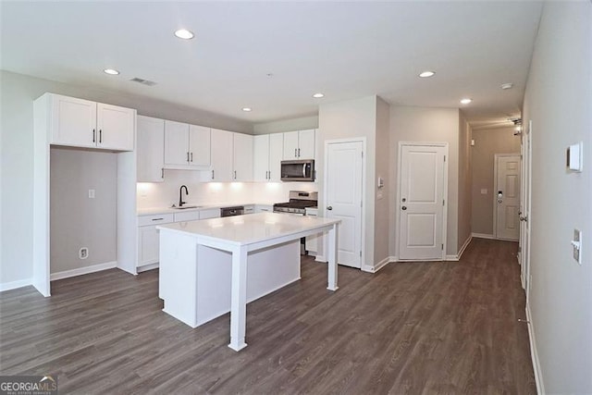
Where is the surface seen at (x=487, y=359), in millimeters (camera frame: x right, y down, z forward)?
(1457, 1229, 2350)

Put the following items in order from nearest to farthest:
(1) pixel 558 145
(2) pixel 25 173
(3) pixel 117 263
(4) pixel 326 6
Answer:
1. (1) pixel 558 145
2. (4) pixel 326 6
3. (2) pixel 25 173
4. (3) pixel 117 263

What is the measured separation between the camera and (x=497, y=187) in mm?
7145

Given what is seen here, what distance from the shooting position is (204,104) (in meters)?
5.01

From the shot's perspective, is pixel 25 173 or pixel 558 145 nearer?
pixel 558 145

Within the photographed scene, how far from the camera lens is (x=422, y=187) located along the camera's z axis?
5.14 m

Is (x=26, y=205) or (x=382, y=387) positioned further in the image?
(x=26, y=205)

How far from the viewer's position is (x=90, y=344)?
248 centimetres

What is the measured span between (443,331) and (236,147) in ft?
15.1

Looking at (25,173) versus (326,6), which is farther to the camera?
(25,173)

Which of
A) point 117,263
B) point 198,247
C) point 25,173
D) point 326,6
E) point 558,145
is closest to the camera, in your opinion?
point 558,145

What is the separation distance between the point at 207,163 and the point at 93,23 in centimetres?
306

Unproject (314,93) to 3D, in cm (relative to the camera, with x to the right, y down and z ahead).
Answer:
(25, -146, 438)

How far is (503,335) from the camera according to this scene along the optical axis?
2713 mm

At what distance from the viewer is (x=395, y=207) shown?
512cm

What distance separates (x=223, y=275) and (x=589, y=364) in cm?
264

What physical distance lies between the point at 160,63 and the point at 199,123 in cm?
247

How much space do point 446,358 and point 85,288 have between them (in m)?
3.94

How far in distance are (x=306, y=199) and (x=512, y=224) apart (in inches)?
190

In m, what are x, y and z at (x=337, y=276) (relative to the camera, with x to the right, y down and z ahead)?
(0.53, 1.01, 3.97)

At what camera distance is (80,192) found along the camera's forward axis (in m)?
4.24

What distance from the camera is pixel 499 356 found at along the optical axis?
2391mm

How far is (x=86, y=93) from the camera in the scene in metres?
4.18
